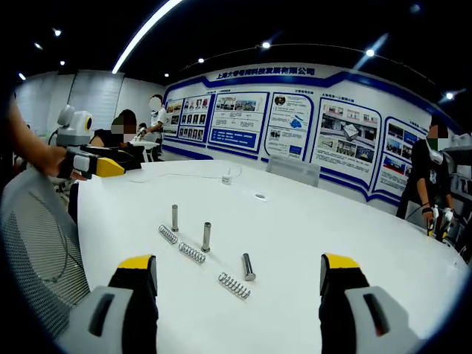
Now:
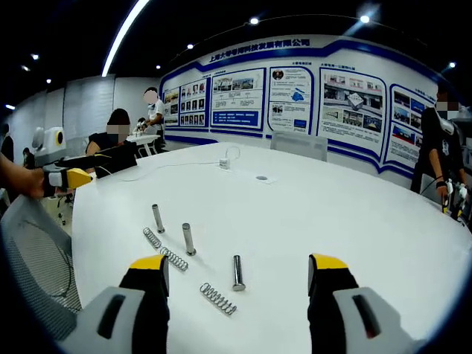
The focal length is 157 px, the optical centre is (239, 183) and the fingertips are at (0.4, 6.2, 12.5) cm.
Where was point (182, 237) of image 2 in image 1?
[201, 235]
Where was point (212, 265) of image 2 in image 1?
[225, 260]
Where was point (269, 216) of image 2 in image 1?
[268, 227]
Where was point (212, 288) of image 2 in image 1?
[229, 276]
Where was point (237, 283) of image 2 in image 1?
[249, 273]
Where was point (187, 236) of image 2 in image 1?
[205, 234]
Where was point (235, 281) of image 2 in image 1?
[246, 272]
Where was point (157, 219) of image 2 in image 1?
[174, 218]
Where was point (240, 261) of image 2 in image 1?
[249, 258]
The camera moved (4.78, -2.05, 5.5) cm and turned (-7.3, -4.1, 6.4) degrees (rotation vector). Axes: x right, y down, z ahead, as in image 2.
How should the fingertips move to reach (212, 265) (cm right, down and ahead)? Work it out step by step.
Match in image 1: (225, 260)
Lens distortion: too large to triangulate
Depth by eye ≈ 20.8 cm
Right of the camera ≈ -4.0 cm
Down from the camera ≈ 12.3 cm
Offset = (right, down, depth) - fingertips = (-4.0, 12.3, 20.8) - (0.4, 6.2, 12.5) = (-4.4, 6.1, 8.3) cm
Between the fingers? no
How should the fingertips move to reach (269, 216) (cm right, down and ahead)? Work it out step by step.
Match in image 1: (268, 227)
Lens distortion: too large to triangulate
Depth by eye ≈ 33.8 cm
Right of the camera ≈ 6.5 cm
Down from the camera ≈ 7.4 cm
Offset = (right, down, depth) - fingertips = (6.5, 7.4, 33.8) - (0.4, 6.2, 12.5) = (6.1, 1.2, 21.3) cm
Between the fingers? no
